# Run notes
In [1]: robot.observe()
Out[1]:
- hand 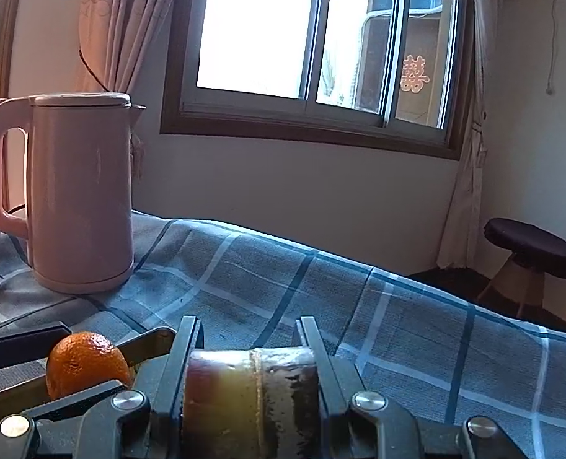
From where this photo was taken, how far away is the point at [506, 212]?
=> around 2.22 m
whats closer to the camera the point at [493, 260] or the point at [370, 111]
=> the point at [370, 111]
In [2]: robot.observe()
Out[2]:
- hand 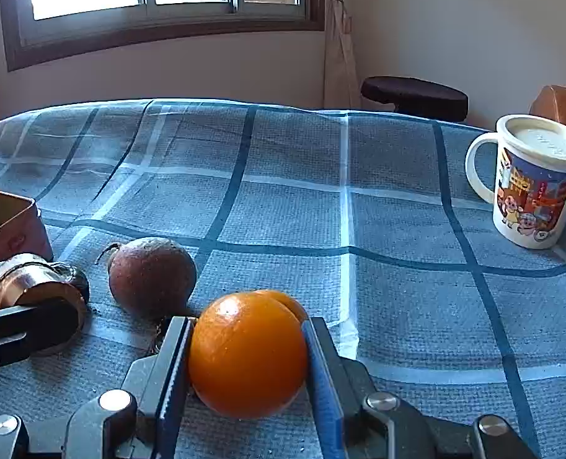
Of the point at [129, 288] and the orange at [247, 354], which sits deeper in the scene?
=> the point at [129, 288]
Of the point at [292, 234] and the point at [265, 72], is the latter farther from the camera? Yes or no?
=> yes
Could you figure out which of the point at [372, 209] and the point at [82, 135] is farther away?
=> the point at [82, 135]
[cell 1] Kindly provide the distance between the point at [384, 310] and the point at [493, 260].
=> around 2.17 m
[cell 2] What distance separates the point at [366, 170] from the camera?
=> around 0.37 m
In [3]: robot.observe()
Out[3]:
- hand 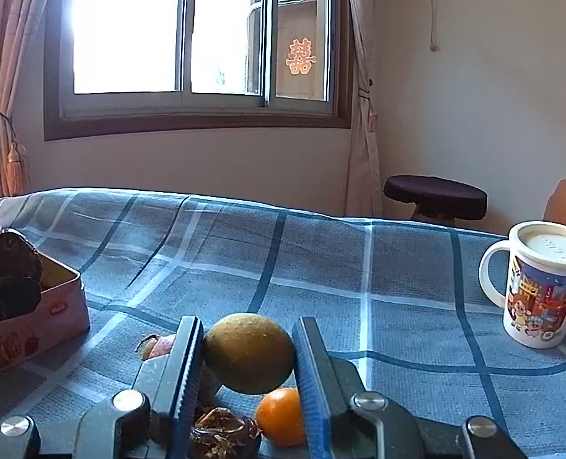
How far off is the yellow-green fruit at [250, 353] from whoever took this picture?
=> around 0.11 m
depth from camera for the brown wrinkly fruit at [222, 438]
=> around 0.17 m
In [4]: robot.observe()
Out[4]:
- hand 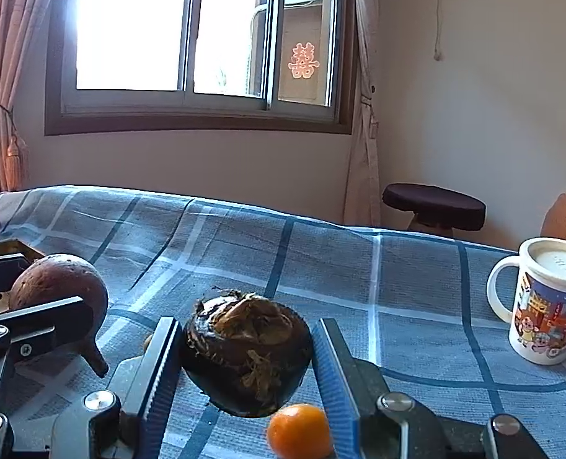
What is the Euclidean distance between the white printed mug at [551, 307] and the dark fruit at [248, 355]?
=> around 0.30 m
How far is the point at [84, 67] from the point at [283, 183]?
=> around 1.19 m
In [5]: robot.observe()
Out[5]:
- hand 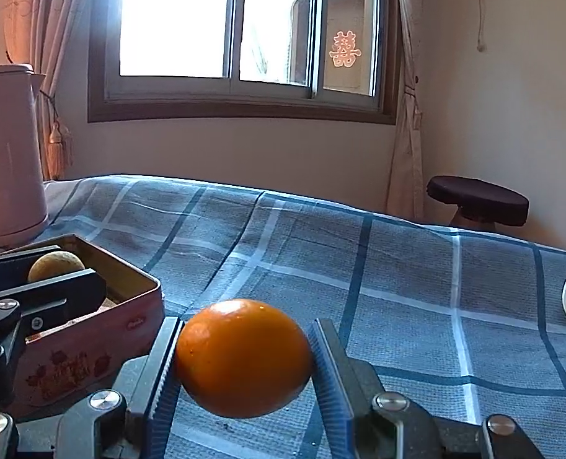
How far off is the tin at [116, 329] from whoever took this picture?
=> around 0.23 m
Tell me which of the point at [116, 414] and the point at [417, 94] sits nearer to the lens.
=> the point at [116, 414]
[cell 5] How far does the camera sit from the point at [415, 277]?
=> around 0.37 m
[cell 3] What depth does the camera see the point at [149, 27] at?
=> around 1.34 m
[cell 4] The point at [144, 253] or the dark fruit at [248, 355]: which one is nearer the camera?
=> the dark fruit at [248, 355]
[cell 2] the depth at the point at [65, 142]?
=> around 0.40 m
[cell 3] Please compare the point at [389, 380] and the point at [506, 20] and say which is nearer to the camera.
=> the point at [389, 380]
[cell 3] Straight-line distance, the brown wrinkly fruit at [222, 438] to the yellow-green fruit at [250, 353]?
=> around 0.10 m
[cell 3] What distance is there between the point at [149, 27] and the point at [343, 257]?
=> around 1.40 m
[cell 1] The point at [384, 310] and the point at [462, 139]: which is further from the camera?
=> the point at [462, 139]
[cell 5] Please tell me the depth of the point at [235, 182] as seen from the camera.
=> around 1.59 m
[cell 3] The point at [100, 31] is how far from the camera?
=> around 1.18 m
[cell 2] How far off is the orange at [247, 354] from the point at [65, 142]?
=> around 0.43 m
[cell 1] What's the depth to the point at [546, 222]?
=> around 2.00 m
